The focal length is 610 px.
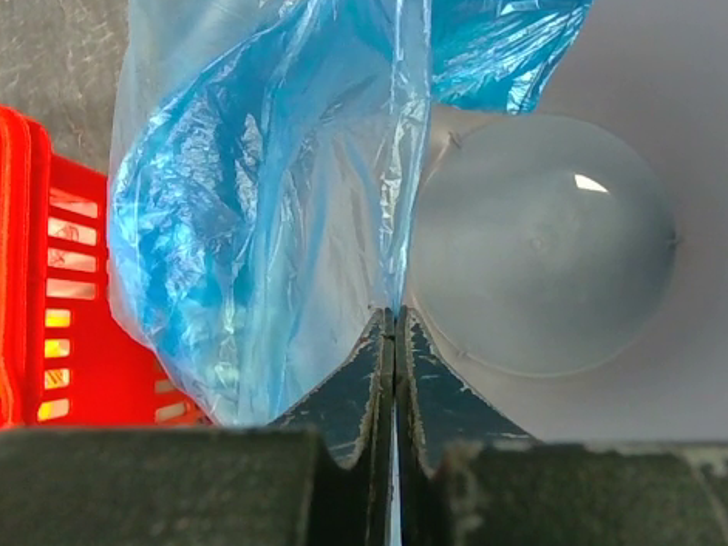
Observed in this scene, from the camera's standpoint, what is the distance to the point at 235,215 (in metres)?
0.21

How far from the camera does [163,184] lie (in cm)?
20.3

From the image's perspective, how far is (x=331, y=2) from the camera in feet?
0.63

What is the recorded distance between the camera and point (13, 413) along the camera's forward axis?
0.27 m

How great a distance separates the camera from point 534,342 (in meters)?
0.44

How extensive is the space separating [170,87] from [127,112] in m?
0.02

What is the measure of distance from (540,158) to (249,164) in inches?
11.38

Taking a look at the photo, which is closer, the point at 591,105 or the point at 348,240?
the point at 348,240

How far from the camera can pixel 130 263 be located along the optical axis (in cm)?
20.3

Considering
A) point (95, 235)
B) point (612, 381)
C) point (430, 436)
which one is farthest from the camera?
point (612, 381)

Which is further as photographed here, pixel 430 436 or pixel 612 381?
pixel 612 381

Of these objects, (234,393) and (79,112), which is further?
(79,112)

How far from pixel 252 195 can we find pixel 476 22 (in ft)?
0.43

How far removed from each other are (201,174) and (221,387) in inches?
2.80

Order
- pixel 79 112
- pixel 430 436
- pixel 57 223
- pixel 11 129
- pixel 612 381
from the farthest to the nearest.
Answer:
pixel 79 112 > pixel 612 381 > pixel 57 223 > pixel 11 129 > pixel 430 436

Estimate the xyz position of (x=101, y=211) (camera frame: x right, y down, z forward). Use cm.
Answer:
(-15.1, -3.6, 35.6)

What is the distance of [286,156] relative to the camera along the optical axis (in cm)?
20.6

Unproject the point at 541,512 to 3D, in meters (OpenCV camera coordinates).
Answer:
(0.009, 0.012, 0.031)

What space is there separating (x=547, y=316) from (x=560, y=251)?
4.8 cm

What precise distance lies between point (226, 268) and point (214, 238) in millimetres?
11

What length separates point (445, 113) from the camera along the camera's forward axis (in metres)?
0.46

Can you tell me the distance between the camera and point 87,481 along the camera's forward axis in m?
0.03

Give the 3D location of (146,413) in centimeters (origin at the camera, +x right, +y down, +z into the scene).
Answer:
(-13.7, 8.9, 39.6)
